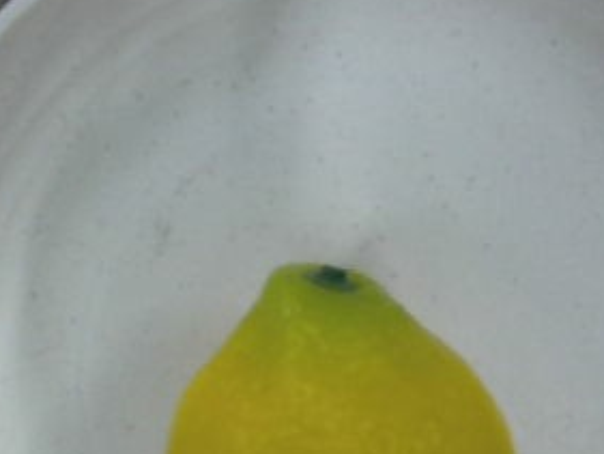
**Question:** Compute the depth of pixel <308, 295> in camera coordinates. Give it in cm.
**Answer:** Approximately 16.0 cm.

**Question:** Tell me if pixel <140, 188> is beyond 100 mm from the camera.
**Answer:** yes

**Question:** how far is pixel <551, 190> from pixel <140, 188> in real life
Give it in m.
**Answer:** Just about 0.078 m.

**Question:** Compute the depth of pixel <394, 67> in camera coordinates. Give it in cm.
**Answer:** Maybe 18.9 cm.

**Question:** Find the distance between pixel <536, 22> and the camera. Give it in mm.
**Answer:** Around 187 mm.

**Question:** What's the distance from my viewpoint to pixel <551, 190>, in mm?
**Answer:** It's 196 mm away.

